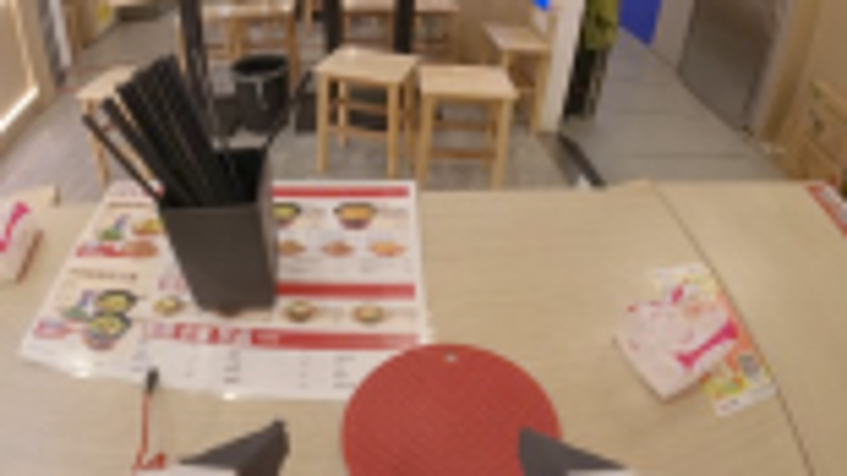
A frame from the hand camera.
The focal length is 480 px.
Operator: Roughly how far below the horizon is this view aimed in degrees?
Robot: 42°
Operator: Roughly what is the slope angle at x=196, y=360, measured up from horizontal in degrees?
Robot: 1°
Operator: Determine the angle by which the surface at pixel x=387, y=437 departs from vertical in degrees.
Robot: 89°
